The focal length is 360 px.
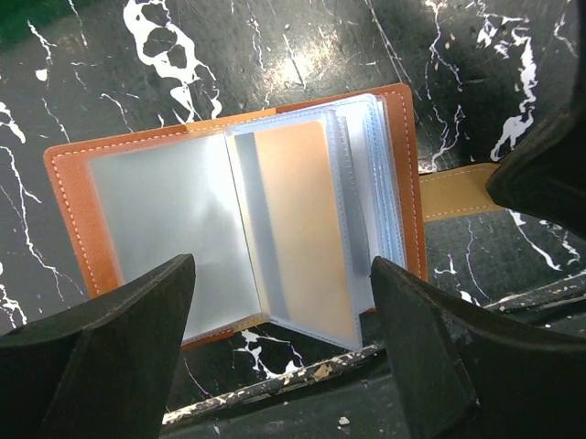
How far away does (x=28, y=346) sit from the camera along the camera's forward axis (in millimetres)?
54

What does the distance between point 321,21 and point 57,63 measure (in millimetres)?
127

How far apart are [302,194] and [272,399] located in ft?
0.436

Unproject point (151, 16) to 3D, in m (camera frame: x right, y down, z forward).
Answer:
(-0.061, -0.093, 0.160)

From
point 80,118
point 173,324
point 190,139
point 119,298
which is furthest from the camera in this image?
point 80,118

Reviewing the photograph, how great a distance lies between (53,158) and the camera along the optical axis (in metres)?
0.137

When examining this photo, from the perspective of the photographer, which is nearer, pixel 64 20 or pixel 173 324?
pixel 173 324

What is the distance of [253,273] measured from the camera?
6.91 inches

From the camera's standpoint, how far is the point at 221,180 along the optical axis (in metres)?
0.161

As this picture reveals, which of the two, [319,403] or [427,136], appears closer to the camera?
[427,136]

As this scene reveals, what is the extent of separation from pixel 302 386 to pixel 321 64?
17.4 cm

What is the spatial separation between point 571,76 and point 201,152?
159mm

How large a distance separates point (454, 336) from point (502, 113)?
0.120 meters

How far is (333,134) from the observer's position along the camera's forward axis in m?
0.144

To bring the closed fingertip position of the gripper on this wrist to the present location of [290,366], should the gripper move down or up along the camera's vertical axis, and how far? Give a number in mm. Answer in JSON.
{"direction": "down", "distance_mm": 62}

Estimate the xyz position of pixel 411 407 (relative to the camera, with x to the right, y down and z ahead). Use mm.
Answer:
(36, 54, 103)

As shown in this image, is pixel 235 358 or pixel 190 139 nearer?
pixel 190 139

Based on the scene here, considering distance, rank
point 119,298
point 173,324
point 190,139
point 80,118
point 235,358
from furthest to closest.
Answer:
point 235,358 > point 80,118 > point 190,139 > point 173,324 > point 119,298

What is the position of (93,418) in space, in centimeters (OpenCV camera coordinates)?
(-4.0, 4.1, 7.4)

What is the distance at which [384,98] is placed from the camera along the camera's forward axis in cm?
14.7

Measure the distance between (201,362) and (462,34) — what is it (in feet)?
0.688

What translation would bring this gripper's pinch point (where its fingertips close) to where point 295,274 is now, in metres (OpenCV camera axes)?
(0.006, 0.006, 0.018)

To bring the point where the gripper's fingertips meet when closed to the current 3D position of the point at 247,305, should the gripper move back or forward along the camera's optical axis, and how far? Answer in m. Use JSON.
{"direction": "forward", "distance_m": 0.029}

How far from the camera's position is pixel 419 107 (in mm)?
157

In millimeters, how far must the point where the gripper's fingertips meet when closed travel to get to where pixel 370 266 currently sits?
41

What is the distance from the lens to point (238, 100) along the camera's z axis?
165 millimetres

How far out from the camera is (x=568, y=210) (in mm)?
120
